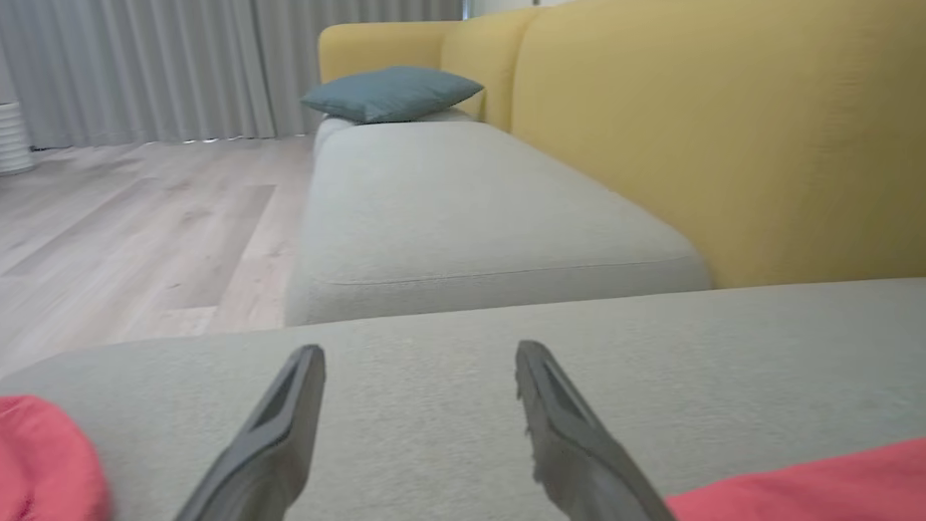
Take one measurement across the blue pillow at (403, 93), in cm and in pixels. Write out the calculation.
Actual size: about 64.5 cm
Endpoints: (303, 102), (482, 86)
Size in the image = sqrt((482 - 303)^2 + (102 - 86)^2) = 180 px
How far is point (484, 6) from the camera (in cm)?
277.1
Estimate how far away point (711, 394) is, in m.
0.302
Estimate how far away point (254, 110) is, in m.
3.407
